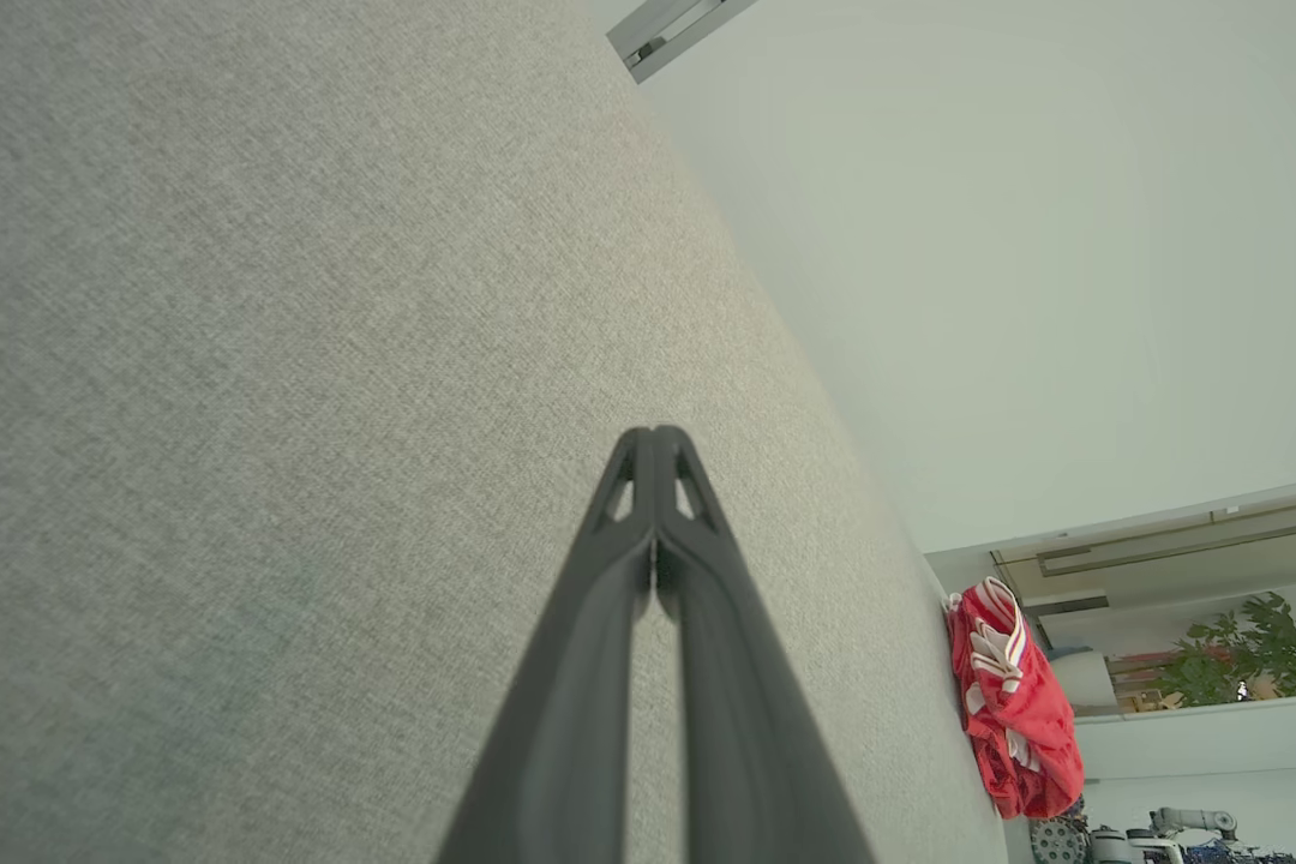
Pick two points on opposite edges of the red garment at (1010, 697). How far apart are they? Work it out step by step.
Actual size ~ 21.1 cm
Edge pixels: (971, 588), (1053, 815)
Size in the image = sqrt((1053 - 971)**2 + (815 - 588)**2) = 241 px
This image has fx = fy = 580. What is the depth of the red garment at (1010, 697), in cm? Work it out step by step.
Depth = focal length * actual size / size in the image = 580 * 21.1 / 241 = 50.8 cm
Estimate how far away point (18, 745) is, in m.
0.10
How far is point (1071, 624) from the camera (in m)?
3.67
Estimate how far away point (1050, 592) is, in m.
3.65
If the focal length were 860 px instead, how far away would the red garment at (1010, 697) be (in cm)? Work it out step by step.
Depth = focal length * actual size / size in the image = 860 * 21.1 / 241 = 75.3 cm
